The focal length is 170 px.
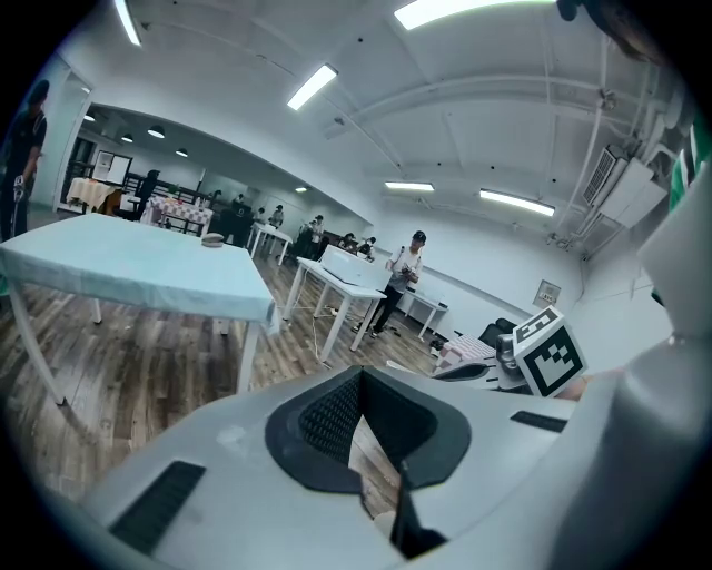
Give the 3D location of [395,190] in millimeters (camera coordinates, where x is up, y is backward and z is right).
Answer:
(2687, -4434, 1021)

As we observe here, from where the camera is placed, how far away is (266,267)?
327.0 cm

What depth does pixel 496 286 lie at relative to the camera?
3.074 meters

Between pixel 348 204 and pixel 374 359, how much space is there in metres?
4.004

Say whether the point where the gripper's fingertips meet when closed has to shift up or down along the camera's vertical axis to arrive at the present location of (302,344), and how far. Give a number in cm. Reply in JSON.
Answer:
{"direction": "down", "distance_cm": 55.4}

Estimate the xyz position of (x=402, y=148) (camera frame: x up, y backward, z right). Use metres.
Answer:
(2.791, -2.859, 0.866)

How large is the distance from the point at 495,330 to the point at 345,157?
4857 mm

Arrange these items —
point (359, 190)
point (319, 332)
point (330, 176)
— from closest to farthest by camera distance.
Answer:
point (319, 332), point (330, 176), point (359, 190)

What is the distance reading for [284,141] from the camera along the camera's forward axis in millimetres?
2687

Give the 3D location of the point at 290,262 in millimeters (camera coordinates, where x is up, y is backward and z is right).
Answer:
(617, -4518, -1945)

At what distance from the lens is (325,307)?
2.728m

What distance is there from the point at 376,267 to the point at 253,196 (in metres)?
4.516

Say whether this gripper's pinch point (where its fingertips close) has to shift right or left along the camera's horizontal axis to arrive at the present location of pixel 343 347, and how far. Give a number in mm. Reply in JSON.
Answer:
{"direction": "left", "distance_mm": 199}

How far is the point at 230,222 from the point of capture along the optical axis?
2.019 m

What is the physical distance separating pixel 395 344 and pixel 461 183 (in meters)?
3.387

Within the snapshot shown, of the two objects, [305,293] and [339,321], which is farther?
[305,293]

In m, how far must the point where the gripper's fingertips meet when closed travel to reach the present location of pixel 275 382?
1.278

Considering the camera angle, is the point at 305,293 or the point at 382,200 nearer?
the point at 305,293

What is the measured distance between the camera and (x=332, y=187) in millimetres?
3868

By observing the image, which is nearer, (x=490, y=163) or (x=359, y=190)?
(x=490, y=163)

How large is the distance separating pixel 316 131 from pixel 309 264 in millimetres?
3500

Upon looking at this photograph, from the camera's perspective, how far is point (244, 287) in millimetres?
594

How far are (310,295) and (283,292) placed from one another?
55.0 centimetres

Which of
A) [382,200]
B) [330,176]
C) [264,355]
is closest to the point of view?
[264,355]

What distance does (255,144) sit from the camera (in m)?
2.364

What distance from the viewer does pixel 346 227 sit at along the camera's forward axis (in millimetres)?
5252

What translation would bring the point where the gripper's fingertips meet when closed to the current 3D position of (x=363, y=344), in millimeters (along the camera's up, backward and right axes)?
(-733, -1998, 34)
